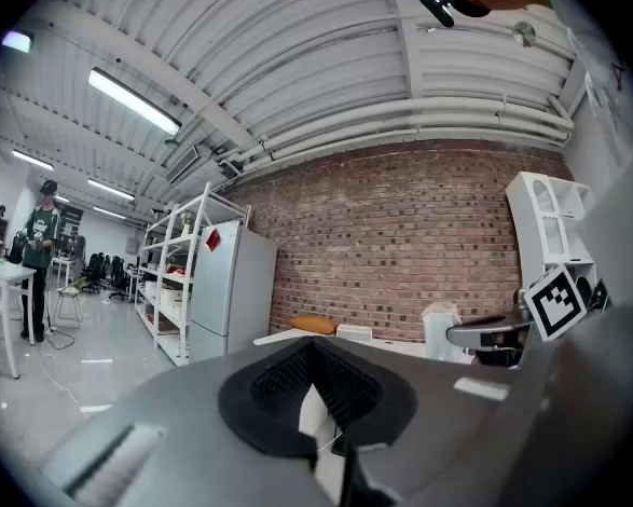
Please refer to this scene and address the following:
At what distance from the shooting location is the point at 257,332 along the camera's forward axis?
4.171 ft

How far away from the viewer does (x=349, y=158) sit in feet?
5.149

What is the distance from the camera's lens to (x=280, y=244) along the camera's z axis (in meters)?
1.662

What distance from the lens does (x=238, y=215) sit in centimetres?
180.5

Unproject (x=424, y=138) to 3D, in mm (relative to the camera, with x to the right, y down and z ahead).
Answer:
(1099, -1174, 1285)

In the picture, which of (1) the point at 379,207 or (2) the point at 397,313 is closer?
(2) the point at 397,313

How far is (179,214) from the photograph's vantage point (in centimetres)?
170.4

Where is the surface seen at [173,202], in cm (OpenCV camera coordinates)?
(-243.2, -89.3, 215.2)

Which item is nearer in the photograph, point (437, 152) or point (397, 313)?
point (397, 313)

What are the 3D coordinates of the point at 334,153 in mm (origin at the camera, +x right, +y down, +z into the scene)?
(209, -1122, 1661)

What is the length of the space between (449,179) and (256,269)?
6.052 ft

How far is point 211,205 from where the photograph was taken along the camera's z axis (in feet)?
5.038

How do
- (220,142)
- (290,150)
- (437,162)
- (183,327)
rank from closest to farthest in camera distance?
(183,327)
(437,162)
(290,150)
(220,142)

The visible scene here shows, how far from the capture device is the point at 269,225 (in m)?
1.788

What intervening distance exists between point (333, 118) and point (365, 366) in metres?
1.725

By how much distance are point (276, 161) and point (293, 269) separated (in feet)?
4.168

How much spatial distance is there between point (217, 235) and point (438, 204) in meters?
1.796

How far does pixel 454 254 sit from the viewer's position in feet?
3.342

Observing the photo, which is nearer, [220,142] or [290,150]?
[290,150]

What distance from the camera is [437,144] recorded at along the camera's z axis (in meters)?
1.223

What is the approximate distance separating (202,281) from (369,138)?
1.978 meters

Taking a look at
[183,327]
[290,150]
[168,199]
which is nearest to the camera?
[183,327]

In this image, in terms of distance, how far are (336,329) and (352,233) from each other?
79.1cm
